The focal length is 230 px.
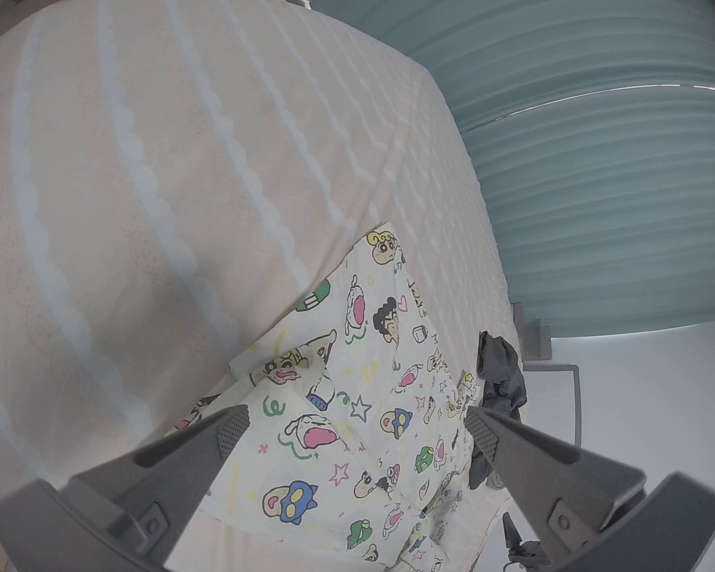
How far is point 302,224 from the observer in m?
0.205

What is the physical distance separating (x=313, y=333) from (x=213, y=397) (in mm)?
86

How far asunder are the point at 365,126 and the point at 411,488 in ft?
1.840

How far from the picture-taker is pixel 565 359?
1386mm

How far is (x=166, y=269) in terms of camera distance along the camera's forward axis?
0.119 meters

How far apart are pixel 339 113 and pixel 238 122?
16.0 cm

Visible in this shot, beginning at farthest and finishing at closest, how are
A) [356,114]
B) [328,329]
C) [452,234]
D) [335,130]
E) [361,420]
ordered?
[452,234] > [356,114] > [335,130] > [361,420] > [328,329]

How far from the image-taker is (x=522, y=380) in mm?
665

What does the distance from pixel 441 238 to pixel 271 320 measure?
0.395m

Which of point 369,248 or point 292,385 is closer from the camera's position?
point 292,385

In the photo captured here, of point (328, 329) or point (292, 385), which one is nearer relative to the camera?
point (292, 385)

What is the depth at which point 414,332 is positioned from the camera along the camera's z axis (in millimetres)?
312

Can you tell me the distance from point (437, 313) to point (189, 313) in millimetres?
372

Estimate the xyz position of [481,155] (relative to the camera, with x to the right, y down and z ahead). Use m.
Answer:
(0.698, -0.744, 1.115)

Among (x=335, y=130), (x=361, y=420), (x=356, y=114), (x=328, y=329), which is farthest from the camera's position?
(x=356, y=114)

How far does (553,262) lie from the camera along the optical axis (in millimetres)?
1246

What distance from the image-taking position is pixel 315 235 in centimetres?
21.4

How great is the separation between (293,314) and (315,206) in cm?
11.1

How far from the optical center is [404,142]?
399 millimetres

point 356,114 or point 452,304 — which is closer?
point 356,114

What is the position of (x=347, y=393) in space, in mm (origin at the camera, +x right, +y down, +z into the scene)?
(-10, 104, 211)

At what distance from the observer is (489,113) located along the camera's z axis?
37.37 inches

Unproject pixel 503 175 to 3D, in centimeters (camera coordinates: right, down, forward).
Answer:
(83.2, -64.1, 111.6)
